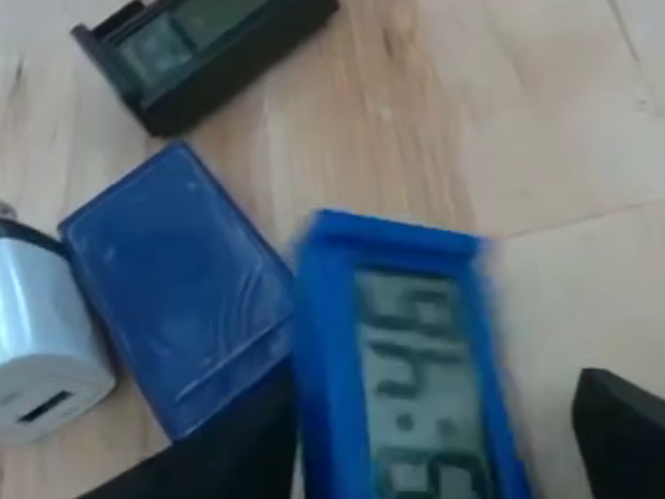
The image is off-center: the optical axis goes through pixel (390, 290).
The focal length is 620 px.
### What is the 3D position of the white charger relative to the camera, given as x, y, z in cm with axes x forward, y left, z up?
[11.0, 6.9, -0.8]

